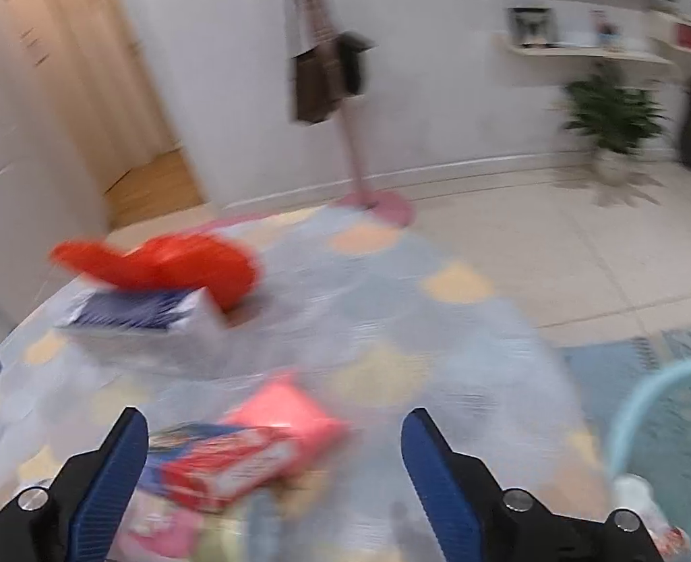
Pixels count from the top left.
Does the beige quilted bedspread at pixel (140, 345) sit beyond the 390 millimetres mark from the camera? I don't see a beige quilted bedspread.
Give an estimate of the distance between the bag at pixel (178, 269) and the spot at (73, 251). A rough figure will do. The distance is about 72 millimetres.
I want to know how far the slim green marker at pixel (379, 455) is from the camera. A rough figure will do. I don't see a slim green marker.
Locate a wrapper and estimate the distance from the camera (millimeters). (286, 414), 219 millimetres
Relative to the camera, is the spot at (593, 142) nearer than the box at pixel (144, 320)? no
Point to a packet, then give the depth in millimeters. (225, 465), 163 millimetres
